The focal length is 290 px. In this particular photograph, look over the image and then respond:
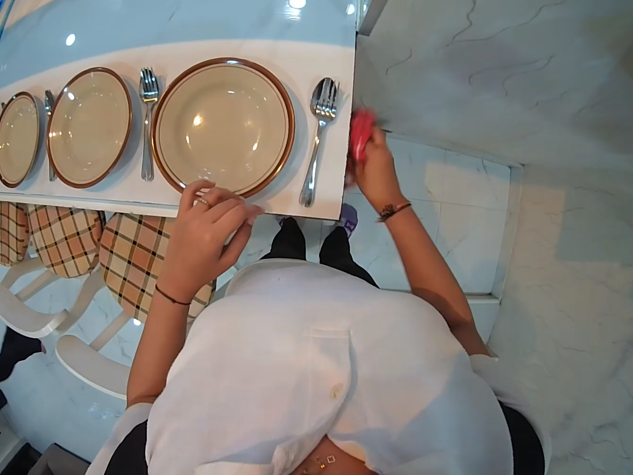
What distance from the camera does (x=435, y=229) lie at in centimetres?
147.4

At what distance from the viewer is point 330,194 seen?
426 millimetres

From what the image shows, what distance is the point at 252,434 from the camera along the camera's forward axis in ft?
0.471

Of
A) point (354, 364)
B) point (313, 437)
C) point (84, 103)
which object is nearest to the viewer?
point (313, 437)

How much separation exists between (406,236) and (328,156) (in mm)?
170

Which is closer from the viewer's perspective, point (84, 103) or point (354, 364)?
point (354, 364)

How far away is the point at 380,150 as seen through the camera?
0.437 metres

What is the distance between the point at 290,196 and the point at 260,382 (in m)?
0.294

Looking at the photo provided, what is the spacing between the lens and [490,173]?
140.4 centimetres

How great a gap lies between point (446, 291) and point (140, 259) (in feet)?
2.440

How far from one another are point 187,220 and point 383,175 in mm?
295

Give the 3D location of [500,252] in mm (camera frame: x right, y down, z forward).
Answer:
(1130, 98, 1519)

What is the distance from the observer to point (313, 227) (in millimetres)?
1363

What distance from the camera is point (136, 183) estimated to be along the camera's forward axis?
93.1 centimetres

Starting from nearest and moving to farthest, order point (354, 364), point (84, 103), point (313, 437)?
point (313, 437) → point (354, 364) → point (84, 103)

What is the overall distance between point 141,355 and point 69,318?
18.03 inches

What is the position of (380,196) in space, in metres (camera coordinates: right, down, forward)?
(0.100, -0.064, 0.441)

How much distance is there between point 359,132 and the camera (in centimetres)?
43.0

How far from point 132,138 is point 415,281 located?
50.3 centimetres

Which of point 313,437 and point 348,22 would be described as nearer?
point 313,437

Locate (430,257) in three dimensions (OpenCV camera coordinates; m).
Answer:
(0.176, 0.032, 0.420)

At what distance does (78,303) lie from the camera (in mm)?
602
